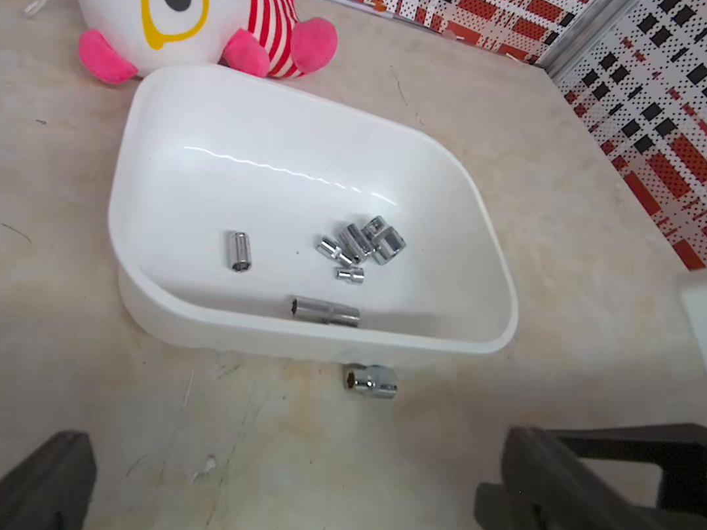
- In which direction, rightward or leftward from the camera, would a sideways sweep of the plush doll near <173, 6> bring it into contact with the shiny steel socket near <321, 309>?
a. leftward
b. rightward
- b
- Where would you grab the plush doll near <173, 6>, its right or left side, to pull it in toward the middle of the image?
a. right
b. left
- a
